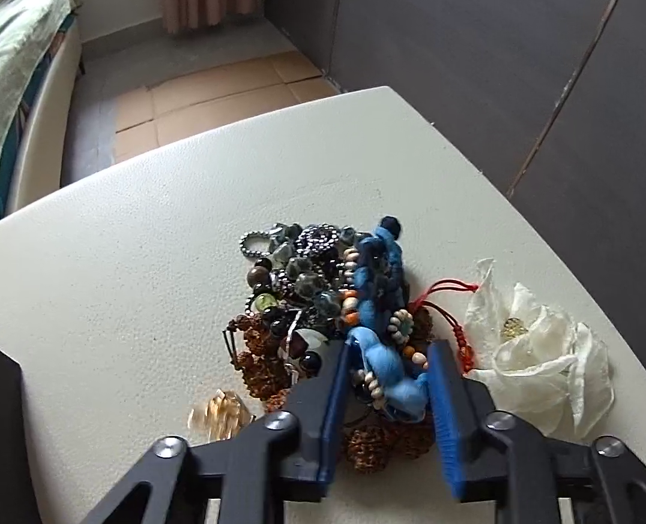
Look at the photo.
(1) Which is the more distant of the white table at (144, 258) and the cream gauze pouch at (540, 354)?
Solution: Of the white table at (144, 258) and the cream gauze pouch at (540, 354), the more remote from the camera is the white table.
(2) Which is the more distant of point (457, 321) and point (521, 137)?
Solution: Of point (457, 321) and point (521, 137), the more remote from the camera is point (521, 137).
(3) Which is the more distant of point (105, 215) and point (617, 276)?
Solution: Of point (105, 215) and point (617, 276), the more remote from the camera is point (617, 276).
(4) Which is the more distant of point (383, 404) and point (422, 269)?
Solution: Of point (383, 404) and point (422, 269), the more remote from the camera is point (422, 269).
(5) How far away does point (382, 394) sit from the point where this was shot in cm?
Solution: The camera is separated from point (382, 394) by 10.3 centimetres.
(6) How long would a straight line from the cream gauze pouch at (540, 354) to the white table at (144, 258) be in cm?
Solution: A straight line from the cream gauze pouch at (540, 354) to the white table at (144, 258) would be 19.9 centimetres long.
(7) how far away is point (457, 321) from point (521, 137)
Give it in cm.
Solution: The straight-line distance between point (521, 137) and point (457, 321) is 51.4 centimetres.
